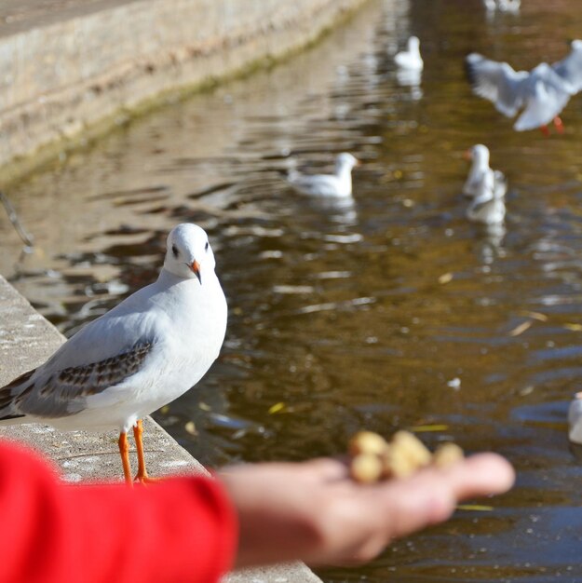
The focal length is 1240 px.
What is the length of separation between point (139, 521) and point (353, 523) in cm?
19

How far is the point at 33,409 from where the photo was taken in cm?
353

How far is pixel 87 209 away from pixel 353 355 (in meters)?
3.95

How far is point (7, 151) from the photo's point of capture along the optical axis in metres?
11.6

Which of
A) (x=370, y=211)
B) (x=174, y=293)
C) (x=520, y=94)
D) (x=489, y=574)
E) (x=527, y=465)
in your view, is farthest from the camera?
(x=520, y=94)

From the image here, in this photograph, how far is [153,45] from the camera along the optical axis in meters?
15.2

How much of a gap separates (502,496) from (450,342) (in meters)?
1.82

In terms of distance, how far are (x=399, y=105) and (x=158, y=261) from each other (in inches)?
257

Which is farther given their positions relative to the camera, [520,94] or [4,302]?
[520,94]

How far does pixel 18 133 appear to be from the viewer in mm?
11781

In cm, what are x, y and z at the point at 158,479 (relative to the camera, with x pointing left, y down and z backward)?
(38, 54, -353)

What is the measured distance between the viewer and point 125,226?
9430 mm

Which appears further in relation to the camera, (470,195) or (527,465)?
(470,195)

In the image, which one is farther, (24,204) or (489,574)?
(24,204)

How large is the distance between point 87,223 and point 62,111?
3610mm

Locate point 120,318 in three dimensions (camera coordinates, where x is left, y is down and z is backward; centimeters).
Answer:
(47, 8, -344)

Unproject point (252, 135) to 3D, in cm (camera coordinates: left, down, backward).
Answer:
(40, -163, -1294)

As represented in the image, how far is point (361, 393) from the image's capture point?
6223mm

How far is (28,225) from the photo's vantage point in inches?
377

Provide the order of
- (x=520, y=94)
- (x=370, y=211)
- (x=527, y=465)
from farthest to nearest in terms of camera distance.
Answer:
(x=520, y=94)
(x=370, y=211)
(x=527, y=465)

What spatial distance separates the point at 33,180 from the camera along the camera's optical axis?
11242mm

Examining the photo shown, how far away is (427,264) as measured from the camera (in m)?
8.32

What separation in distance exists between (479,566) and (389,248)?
431 cm
